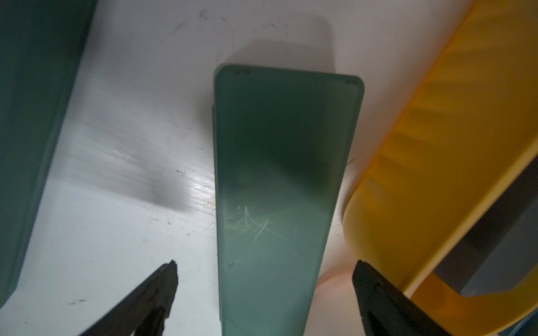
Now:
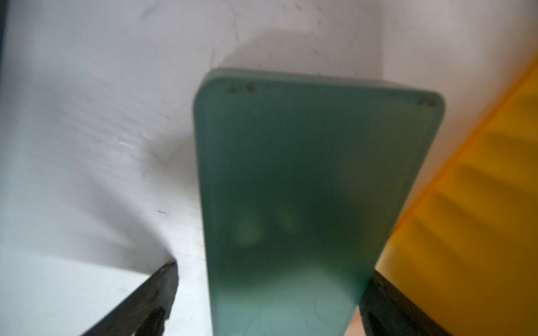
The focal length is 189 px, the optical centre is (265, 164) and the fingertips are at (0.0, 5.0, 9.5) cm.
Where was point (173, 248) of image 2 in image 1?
[185, 203]
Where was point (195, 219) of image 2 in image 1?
[203, 177]
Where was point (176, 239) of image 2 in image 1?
[188, 195]
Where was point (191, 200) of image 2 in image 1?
[201, 162]
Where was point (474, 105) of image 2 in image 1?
[400, 90]
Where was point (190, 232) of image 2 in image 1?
[198, 189]
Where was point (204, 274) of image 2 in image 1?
[210, 224]
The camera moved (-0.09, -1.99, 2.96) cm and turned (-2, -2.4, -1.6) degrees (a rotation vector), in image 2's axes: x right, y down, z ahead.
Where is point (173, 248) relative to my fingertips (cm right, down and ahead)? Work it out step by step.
Match in image 1: (185, 203)
Lens distortion: small
Without the rotation = (185, 203) rotated by (2, 2.4, 1.6) degrees = (194, 193)
Parallax in y = 193 − 248 = -55 px
Pixels from centre = 193 − 164 = 29 px
Depth = (focal length × move down − pixels from centre × move ahead) ÷ parallax = (189 × (-1.99) − 29 × 2.96) ÷ (-55) = (-376.11 − 85.84) ÷ (-55) = -461.95 ÷ (-55) = 8.4 cm
Right of the camera ≈ -4.1 cm
Down from the camera ≈ 3.5 cm
From the fingertips = (right, down, depth) − fingertips = (-4.1, 3.5, 8.4) − (0.0, 5.0, 9.5) = (-4.1, -1.5, -1.1) cm
Is that point where the fingertips would close? no
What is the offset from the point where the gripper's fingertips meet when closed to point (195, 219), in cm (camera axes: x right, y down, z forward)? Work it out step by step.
Match in image 1: (203, 177)
Lens distortion: small
Without the rotation = (203, 177) rotated by (2, 2.4, 1.6) degrees = (212, 169)
Parallax in y = 169 − 219 = -50 px
Pixels from centre = 169 − 164 = 5 px
Depth = (focal length × move down − pixels from centre × move ahead) ÷ parallax = (189 × (-1.99) − 5 × 2.96) ÷ (-50) = (-376.11 − 14.8) ÷ (-50) = -390.91 ÷ (-50) = 7.8 cm
Right of the camera ≈ -2.9 cm
Down from the camera ≈ 2.1 cm
From the fingertips = (right, down, depth) − fingertips = (-2.9, 2.1, 7.8) − (0.0, 5.0, 9.5) = (-2.9, -2.9, -1.7) cm
Is that point where the fingertips would close? no
